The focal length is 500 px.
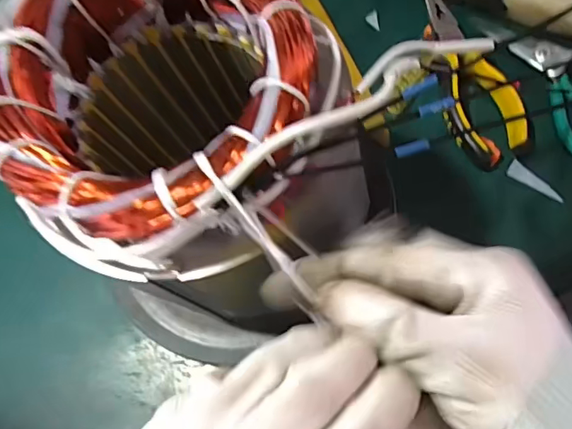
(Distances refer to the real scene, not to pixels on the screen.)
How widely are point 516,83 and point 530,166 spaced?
0.216ft

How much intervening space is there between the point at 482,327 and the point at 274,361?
7.3 centimetres

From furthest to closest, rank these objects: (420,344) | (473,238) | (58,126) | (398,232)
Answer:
(473,238), (58,126), (398,232), (420,344)

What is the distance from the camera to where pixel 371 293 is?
0.182 meters

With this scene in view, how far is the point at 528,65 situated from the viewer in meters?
0.354

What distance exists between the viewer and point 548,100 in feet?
1.109

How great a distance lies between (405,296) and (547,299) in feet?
0.186

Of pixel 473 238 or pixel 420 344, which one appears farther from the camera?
pixel 473 238

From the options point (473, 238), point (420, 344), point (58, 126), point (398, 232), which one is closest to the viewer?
point (420, 344)

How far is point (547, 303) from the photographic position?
17.7 cm

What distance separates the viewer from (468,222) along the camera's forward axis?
333 mm

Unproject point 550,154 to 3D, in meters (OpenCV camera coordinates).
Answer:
(0.186, -0.042, 0.326)

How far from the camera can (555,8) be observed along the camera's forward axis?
1.123 ft

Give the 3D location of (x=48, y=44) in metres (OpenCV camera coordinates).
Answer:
(-0.092, -0.067, 0.232)

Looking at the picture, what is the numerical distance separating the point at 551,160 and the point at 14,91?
0.304 metres

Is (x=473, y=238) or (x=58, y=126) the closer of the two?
(x=58, y=126)

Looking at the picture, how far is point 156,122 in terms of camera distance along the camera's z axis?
290 millimetres

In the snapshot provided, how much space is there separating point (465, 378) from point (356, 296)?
4.8 centimetres

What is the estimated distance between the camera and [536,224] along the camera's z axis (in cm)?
31.4

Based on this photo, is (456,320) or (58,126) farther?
(58,126)

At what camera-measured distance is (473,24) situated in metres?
0.382

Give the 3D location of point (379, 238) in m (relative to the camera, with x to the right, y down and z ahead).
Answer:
(0.042, 0.011, 0.215)
